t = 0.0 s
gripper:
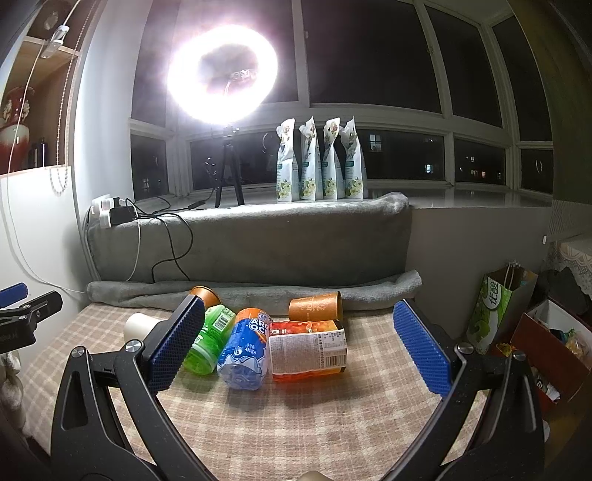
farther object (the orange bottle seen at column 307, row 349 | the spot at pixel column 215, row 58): the spot at pixel column 215, row 58
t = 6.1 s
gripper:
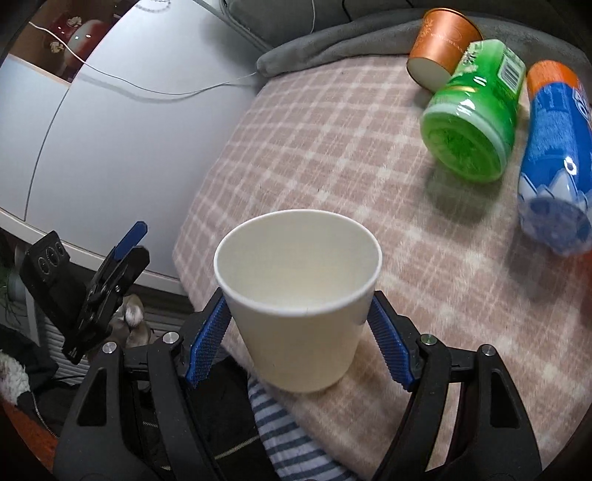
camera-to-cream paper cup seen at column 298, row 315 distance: 72 millimeters
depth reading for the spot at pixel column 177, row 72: 347 millimeters
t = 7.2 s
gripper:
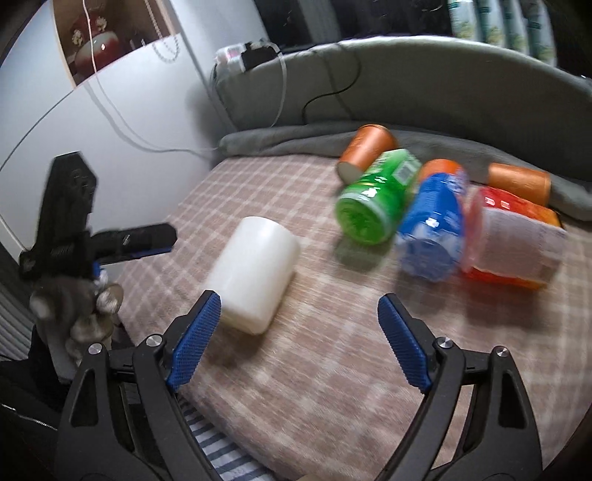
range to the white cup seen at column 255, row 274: 187 millimeters
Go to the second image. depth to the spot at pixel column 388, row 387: 119 millimeters
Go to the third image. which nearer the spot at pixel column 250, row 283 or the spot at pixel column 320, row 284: the spot at pixel column 250, row 283
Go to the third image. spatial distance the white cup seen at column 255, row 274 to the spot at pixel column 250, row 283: 9 millimeters
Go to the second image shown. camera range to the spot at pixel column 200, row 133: 447 millimeters
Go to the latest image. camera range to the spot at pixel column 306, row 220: 309 millimeters
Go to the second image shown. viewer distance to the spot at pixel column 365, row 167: 196 millimeters
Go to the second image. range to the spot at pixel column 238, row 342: 224 millimeters
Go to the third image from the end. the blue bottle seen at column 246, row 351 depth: 256 millimeters
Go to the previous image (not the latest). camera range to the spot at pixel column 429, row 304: 126 millimeters
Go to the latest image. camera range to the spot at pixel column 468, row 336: 142 millimeters
